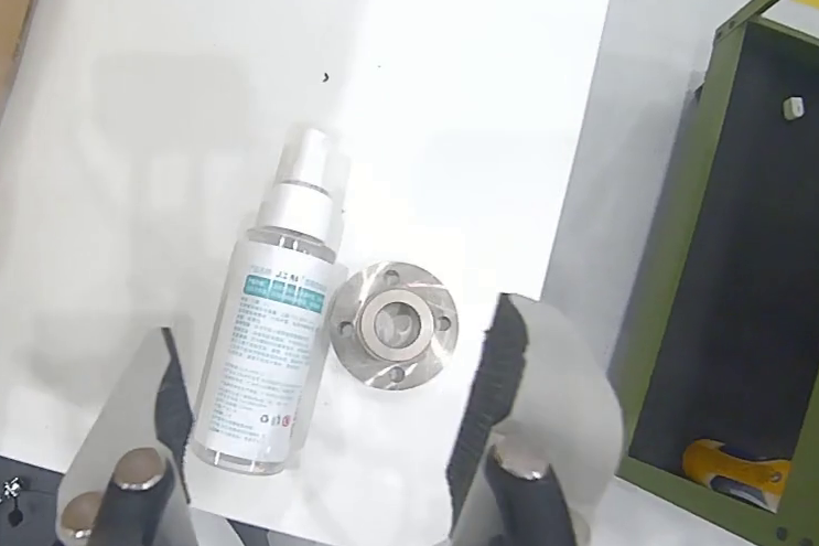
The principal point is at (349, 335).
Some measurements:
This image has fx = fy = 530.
### I need the 3D location of the white-capped spray bottle in the camera's coordinate frame (x right, y down, z forward). What is it in cm?
(-2.5, -0.4, 20.1)

### With the camera at the origin and axes x right, y down, z forward, what are the coordinates of the round metal flange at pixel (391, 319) in cm?
(2.3, -1.0, 21.9)

